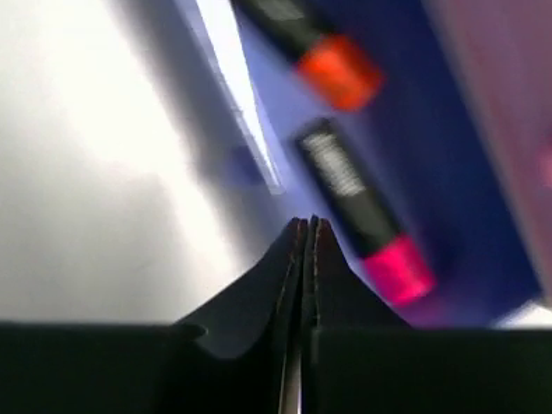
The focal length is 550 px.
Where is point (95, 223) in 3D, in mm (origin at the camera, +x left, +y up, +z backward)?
(81, -7, -258)

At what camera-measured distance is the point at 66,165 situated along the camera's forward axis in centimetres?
25.2

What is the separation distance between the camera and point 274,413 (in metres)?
0.065

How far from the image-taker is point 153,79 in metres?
0.257

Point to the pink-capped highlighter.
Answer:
(362, 211)

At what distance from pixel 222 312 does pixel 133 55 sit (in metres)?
0.196

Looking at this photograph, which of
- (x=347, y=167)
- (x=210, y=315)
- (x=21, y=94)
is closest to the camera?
(x=210, y=315)

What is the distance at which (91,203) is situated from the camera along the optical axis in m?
0.256

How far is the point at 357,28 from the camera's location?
0.279 metres

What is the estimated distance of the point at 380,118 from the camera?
0.288 metres

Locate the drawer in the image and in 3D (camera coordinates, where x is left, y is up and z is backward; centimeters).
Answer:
(464, 164), at (-10.9, 2.4, -30.5)

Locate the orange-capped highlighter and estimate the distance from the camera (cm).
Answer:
[292, 17], 25.0 cm

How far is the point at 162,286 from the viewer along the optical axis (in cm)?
26.9

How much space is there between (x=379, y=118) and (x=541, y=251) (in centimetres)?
10.8

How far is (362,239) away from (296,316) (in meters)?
0.191

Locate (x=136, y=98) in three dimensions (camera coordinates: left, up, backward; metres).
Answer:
(0.064, 0.050, -0.256)

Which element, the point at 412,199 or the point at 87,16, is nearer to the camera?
the point at 87,16

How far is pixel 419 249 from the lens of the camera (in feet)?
0.991

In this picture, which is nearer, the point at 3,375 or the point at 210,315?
the point at 3,375

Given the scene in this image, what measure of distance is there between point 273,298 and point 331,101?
19.4 centimetres
